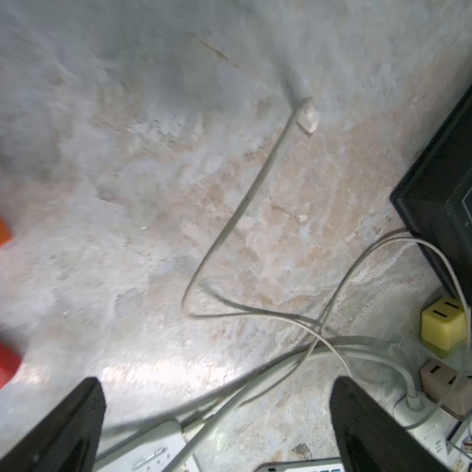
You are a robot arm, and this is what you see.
Should a rope on the yellow charger be pulled leftwards to centre it in the frame?
(A) yes
(B) no
A
If I crop the image to keep only what lies left of the gripper, will the yellow charger still be in the crop?
(A) yes
(B) no
B
